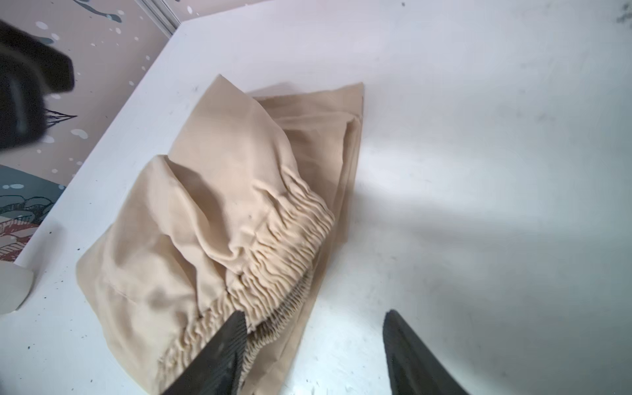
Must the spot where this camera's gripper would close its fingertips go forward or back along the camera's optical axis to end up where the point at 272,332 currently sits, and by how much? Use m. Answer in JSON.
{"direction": "forward", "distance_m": 0.048}

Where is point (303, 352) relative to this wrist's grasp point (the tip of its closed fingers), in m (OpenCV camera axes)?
(-0.008, 0.068, 0.082)

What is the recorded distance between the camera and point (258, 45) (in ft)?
1.27

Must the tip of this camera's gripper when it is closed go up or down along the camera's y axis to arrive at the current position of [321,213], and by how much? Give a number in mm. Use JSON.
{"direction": "up", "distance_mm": 38}

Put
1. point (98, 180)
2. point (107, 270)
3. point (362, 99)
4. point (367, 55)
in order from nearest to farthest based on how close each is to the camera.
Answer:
point (107, 270) < point (362, 99) < point (367, 55) < point (98, 180)

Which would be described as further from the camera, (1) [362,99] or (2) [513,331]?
(1) [362,99]

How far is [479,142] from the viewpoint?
0.19 m

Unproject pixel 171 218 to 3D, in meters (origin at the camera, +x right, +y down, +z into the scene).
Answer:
(-0.124, 0.020, 0.191)

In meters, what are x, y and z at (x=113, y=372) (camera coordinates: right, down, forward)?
(-0.215, 0.178, 0.236)

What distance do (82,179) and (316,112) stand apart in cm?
49.8

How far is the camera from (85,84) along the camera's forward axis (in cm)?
49.8

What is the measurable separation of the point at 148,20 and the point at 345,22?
56.7 cm

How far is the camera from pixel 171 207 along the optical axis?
0.638 feet

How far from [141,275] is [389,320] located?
0.19 m

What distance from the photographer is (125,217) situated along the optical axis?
20.8cm

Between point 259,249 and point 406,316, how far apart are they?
0.378 ft

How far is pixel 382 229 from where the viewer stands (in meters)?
0.19

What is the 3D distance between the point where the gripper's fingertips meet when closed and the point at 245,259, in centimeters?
7.7

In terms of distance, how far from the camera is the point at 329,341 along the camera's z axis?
0.17m

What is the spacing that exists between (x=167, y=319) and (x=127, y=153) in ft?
1.28

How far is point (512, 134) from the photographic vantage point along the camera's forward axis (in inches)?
7.16

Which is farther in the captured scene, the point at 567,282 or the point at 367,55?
the point at 367,55

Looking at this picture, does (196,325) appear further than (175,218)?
No

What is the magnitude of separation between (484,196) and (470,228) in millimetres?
27

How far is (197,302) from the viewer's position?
0.503ft

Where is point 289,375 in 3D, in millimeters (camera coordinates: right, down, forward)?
(-21, 134, 174)

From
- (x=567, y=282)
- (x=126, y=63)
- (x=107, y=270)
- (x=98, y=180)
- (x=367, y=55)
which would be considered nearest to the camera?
(x=567, y=282)
